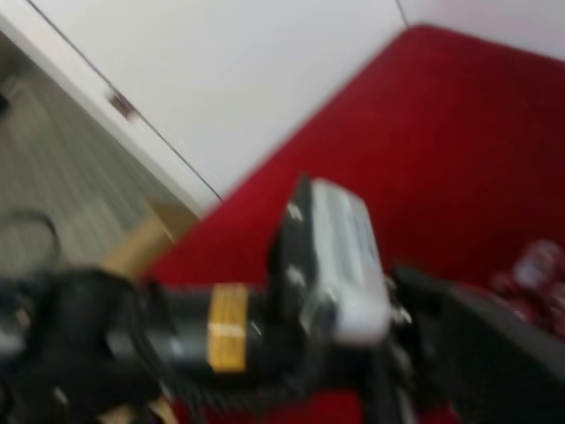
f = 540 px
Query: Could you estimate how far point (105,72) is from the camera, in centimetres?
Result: roughly 64.4 cm
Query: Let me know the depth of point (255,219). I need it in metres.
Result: roughly 0.748 m
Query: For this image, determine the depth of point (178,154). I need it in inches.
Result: roughly 30.8 in
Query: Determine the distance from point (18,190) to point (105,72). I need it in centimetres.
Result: roughly 162.2 cm
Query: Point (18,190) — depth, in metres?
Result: roughly 2.057 m
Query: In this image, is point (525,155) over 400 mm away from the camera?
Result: yes
